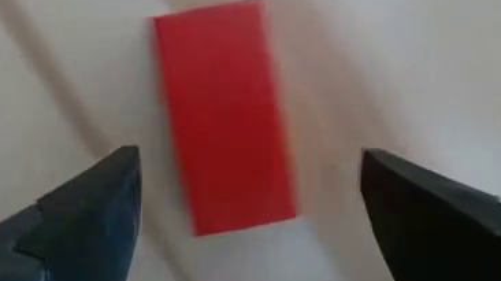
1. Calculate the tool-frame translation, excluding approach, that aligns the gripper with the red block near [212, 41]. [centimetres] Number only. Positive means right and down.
-1.1, -2.7
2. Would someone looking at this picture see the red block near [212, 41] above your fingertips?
yes
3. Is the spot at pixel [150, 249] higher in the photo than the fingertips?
no
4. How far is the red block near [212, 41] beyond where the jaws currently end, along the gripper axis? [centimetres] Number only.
1.8
